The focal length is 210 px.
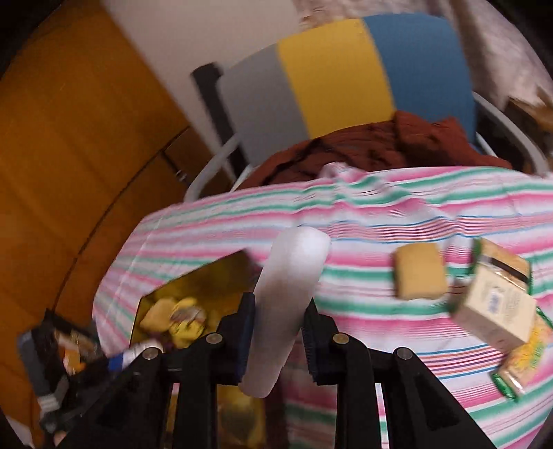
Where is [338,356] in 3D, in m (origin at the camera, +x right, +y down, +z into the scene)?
(0.024, 0.043, 0.070)

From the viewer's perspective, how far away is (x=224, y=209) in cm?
51.4

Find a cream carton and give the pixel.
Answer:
(494, 311)

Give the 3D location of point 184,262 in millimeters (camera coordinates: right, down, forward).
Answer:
(-210, 48, 458)

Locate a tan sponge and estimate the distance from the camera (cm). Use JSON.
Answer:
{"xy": [419, 276], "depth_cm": 18.9}

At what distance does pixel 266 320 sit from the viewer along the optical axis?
0.331 feet

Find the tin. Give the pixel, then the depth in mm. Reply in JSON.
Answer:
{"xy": [164, 293], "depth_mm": 364}

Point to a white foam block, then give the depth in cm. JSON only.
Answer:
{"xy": [290, 294], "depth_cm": 9.9}

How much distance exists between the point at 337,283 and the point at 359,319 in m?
0.056

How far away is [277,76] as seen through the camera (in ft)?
2.258

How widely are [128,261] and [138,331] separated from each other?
1.508 feet

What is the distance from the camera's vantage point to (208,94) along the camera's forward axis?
3.075ft

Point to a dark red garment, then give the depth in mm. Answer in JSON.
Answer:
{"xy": [380, 148], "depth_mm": 549}

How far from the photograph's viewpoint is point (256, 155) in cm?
102.1

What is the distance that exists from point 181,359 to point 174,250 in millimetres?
505

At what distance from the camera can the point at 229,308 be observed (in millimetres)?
313

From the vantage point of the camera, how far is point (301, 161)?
2.044 ft

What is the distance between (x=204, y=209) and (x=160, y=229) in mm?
220

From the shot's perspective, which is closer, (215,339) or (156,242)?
(215,339)

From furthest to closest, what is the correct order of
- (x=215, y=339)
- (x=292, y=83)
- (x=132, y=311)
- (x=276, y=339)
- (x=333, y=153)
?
(x=292, y=83)
(x=333, y=153)
(x=132, y=311)
(x=276, y=339)
(x=215, y=339)

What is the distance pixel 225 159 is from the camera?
922 millimetres

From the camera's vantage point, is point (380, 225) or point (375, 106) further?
point (375, 106)
